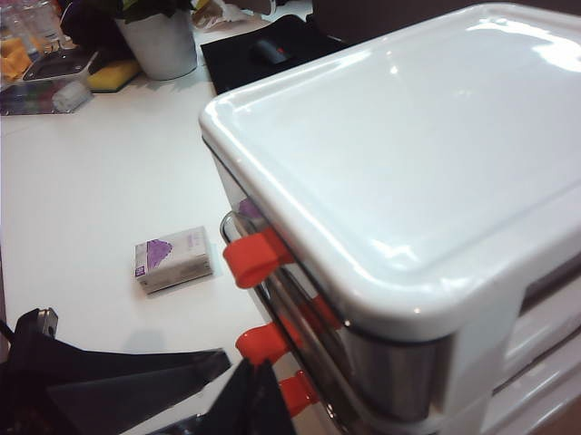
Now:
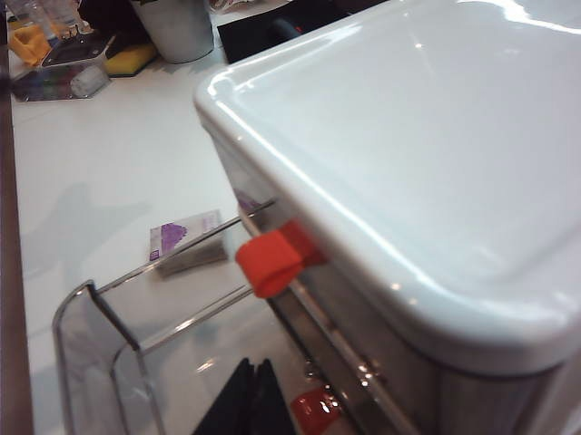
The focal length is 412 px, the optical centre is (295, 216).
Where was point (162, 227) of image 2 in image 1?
[148, 244]
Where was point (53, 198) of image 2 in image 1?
[35, 214]
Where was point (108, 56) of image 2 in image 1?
[91, 72]
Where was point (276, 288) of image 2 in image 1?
moved
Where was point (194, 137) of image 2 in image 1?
[179, 153]
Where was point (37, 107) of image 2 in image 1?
[18, 121]
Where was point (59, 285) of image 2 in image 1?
[43, 301]
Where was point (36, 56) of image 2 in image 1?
[16, 70]
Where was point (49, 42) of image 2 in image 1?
[30, 56]
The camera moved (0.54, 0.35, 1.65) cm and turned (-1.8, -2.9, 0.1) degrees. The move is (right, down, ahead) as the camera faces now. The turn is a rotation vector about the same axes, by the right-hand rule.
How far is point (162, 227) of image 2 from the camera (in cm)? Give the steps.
Match in image 1: (148, 244)
Lens distortion: small
Corrected for the turn = (148, 244) rotated by (1.8, 2.9, -0.1) degrees = (171, 231)
Parallax in x = 171 − 162 = 9 px, too small to triangulate
Estimated depth ≈ 43.9 cm
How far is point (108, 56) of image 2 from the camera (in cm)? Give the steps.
Match in image 1: (91, 72)
Lens distortion: small
Corrected for the turn = (91, 72) rotated by (1.8, 2.9, -0.1) degrees = (114, 61)
Parallax in x = 114 − 108 = 6 px, too small to triangulate
Estimated depth ≈ 90.5 cm
